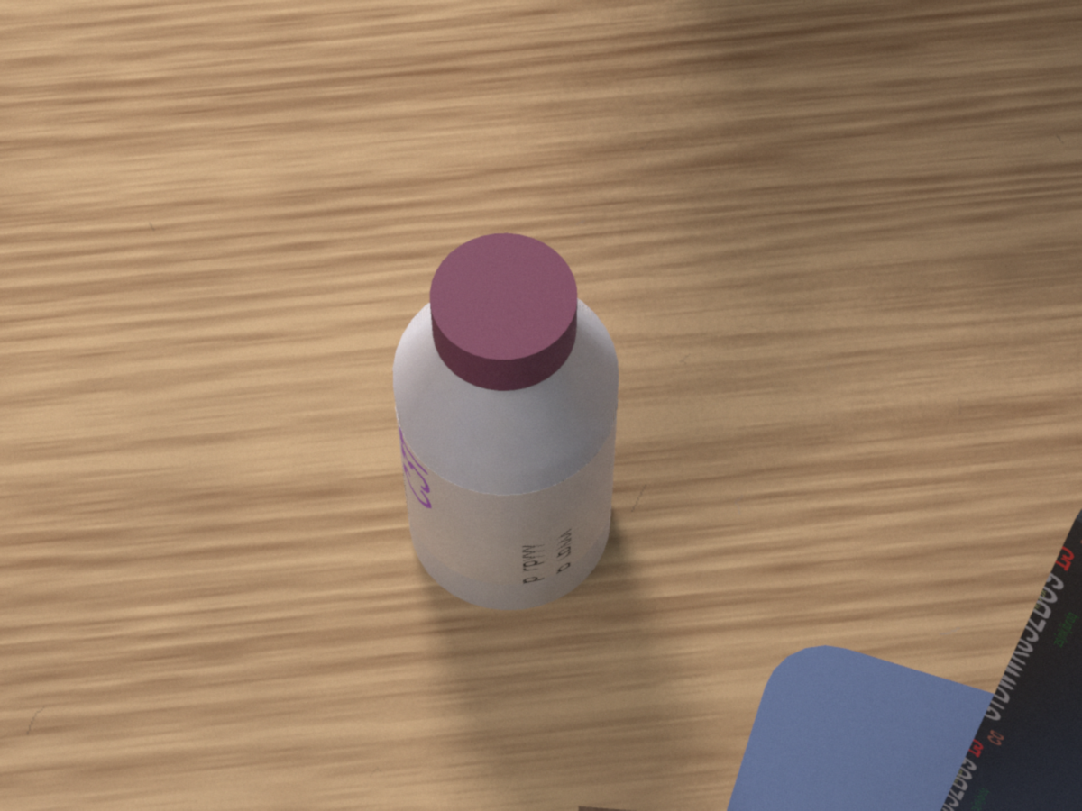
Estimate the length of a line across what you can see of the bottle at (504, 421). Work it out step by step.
True size ≈ 4.7 cm
Edge pixels: (397, 421), (616, 421)
Size in the image = 616 - 397 = 219 px
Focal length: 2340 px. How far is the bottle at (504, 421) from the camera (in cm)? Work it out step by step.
Depth = focal length × true size / size in the image = 2340 × 4.7 / 219 = 50.2 cm
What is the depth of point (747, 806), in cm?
53.0
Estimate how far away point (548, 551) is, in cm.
52.9
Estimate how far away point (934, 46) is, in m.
0.632
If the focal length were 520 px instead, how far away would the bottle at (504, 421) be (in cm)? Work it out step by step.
Depth = focal length × true size / size in the image = 520 × 4.7 / 219 = 11.2 cm
